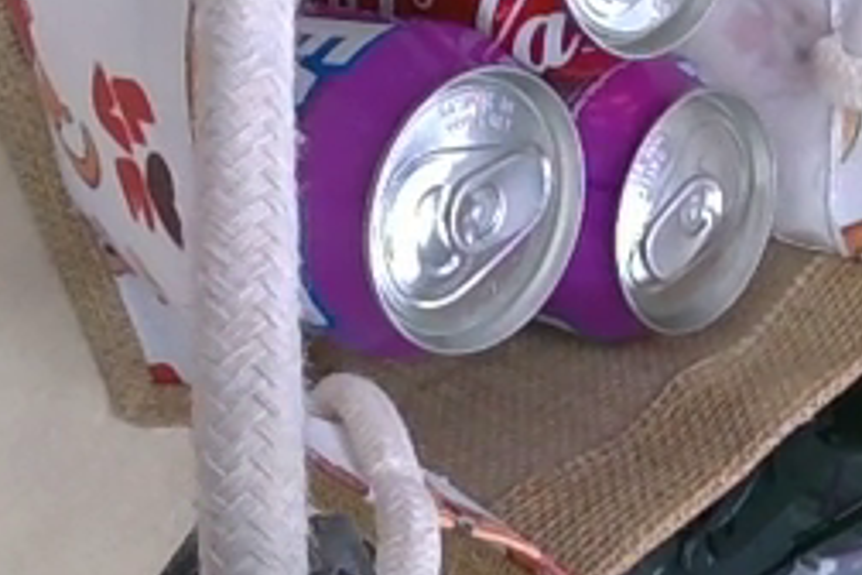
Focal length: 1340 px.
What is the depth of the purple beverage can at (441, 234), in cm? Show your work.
Actual size ≈ 5.9 cm
Edges: (441, 25), (441, 350)
Size in the image = 350 - 25 = 325 px
Distance = focal length × actual size / size in the image = 1340 × 5.9 / 325 = 24.3 cm
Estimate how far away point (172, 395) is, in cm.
34.0
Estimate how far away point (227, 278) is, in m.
0.110
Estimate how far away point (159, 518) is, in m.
0.364
